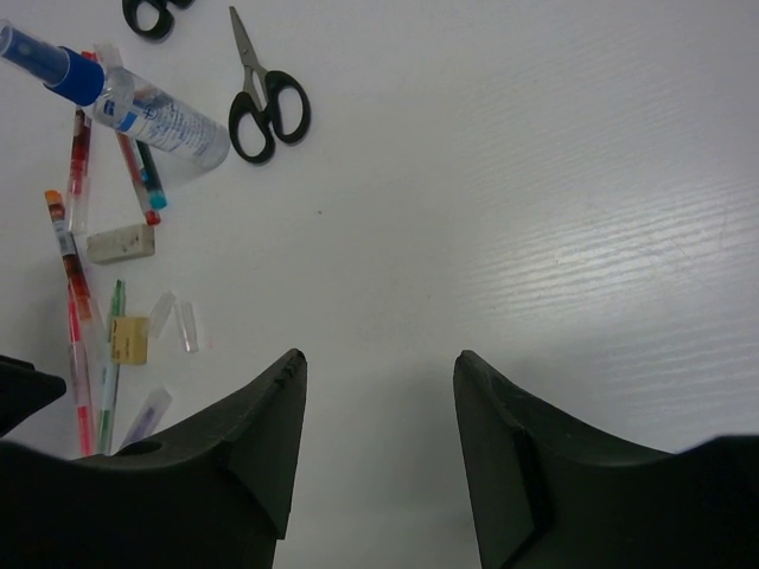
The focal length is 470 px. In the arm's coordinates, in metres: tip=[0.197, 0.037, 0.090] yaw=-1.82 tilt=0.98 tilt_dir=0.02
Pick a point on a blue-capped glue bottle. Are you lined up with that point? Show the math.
Blue-capped glue bottle: at (155, 119)
Going straight down, the gripper lands at: (454, 348)
Offset right in the picture ≈ -0.150 m
Offset up in the picture ≈ 0.126 m
Picture right, in the arm's axes = (cos(yaw), sin(yaw)) = (cos(-1.82), sin(-1.82)) = (-0.247, -0.969)
Picture up, in the arm's axes = (-sin(yaw), cos(yaw)) = (0.969, -0.247)
Move = offset right × picture right + offset up × picture up = -0.150 × (-0.247, -0.969) + 0.126 × (0.969, -0.247) = (0.159, 0.114) m
Target = tip + move = (0.197, 0.037) + (0.159, 0.114) = (0.356, 0.151) m
Distance to move = √(0.159² + 0.114²) = 0.196 m
Lined up (within 0.02 m)? 0.196 ≥ 0.02, so no
